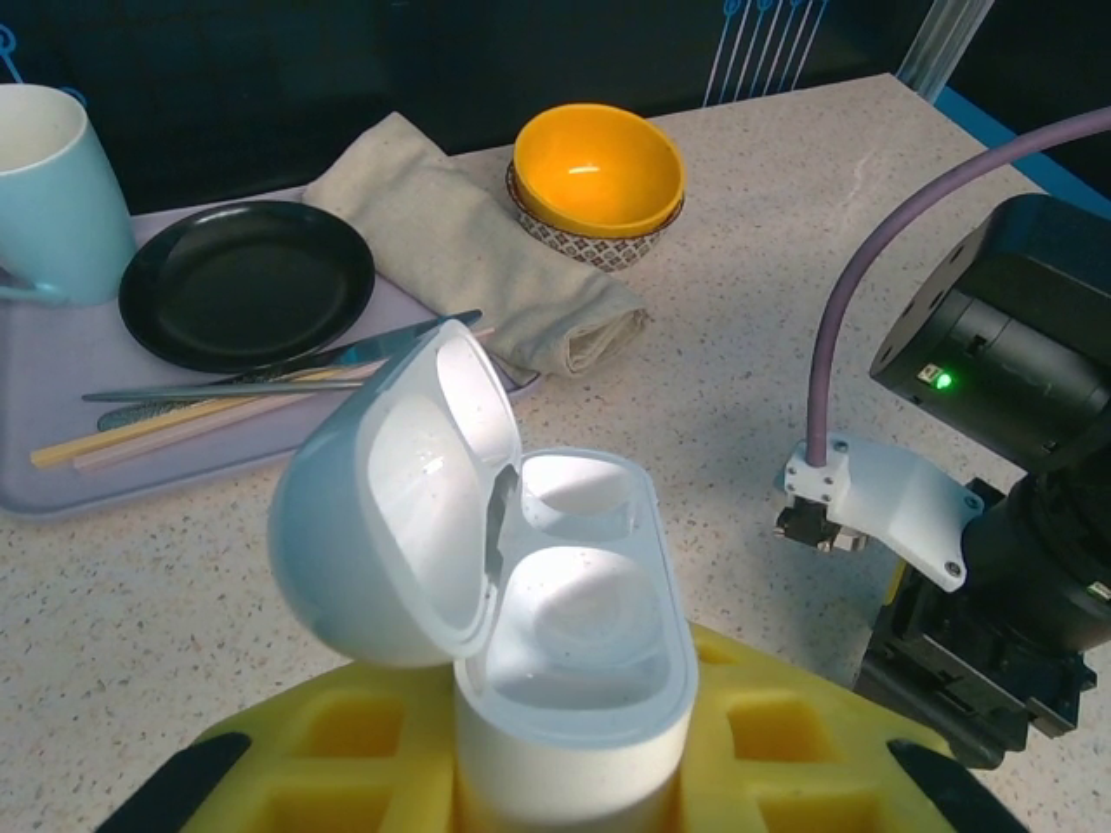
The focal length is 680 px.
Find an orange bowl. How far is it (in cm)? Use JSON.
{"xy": [598, 170], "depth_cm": 47.5}
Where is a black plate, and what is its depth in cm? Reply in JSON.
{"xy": [247, 282], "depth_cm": 42.8}
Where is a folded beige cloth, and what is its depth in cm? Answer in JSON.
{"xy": [471, 235], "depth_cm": 44.8}
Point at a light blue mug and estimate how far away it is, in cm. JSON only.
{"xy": [52, 193], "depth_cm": 35.0}
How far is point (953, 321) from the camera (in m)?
0.192
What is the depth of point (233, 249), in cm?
44.0
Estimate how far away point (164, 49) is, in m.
0.408
